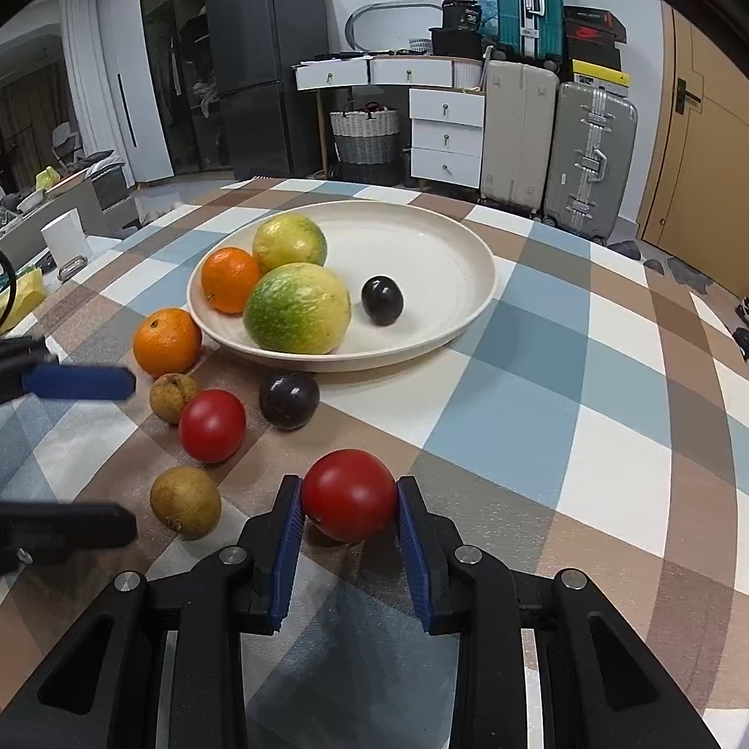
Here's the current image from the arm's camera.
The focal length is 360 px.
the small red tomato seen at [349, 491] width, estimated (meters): 0.030
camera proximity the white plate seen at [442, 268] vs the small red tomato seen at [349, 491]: small red tomato
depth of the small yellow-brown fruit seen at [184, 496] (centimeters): 11.4
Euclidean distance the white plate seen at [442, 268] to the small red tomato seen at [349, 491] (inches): 7.3
